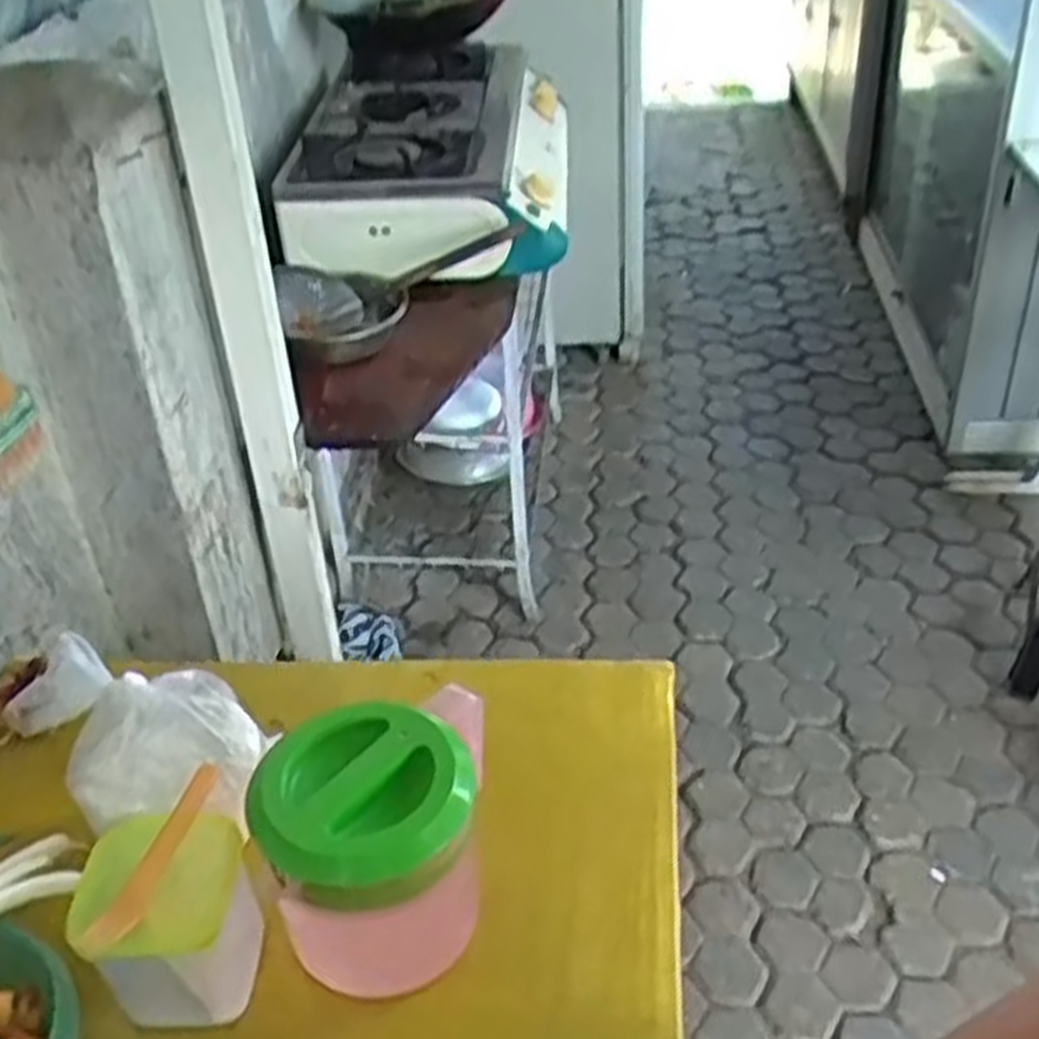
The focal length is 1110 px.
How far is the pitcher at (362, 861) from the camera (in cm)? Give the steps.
Edge pixels: (367, 701), (367, 999)
True size ≈ 19.5 cm
Size in the image = 999 - 701 = 298 px
Distance from the camera = focal length · true size / size in the image = 1110 · 19.5 / 298 = 72.6 cm
